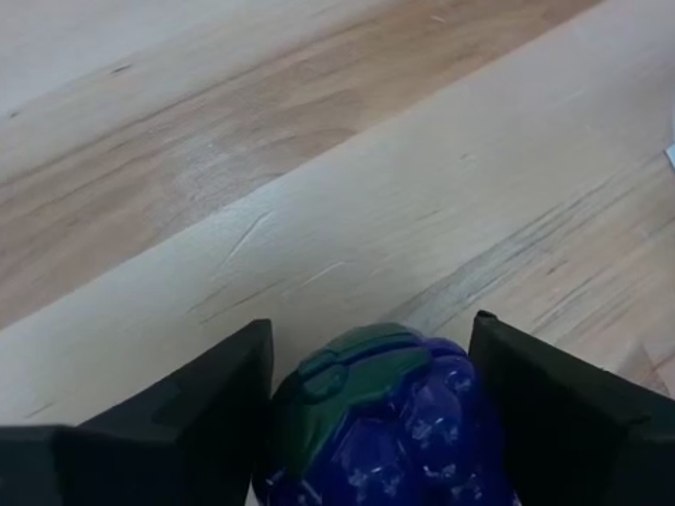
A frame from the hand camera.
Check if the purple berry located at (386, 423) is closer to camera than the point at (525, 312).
Yes.

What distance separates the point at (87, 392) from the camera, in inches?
4.1in.

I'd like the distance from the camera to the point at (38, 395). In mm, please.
103mm.

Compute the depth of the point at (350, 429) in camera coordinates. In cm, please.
7.5cm.

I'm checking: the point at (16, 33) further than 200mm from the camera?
No.

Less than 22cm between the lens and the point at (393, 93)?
Yes.

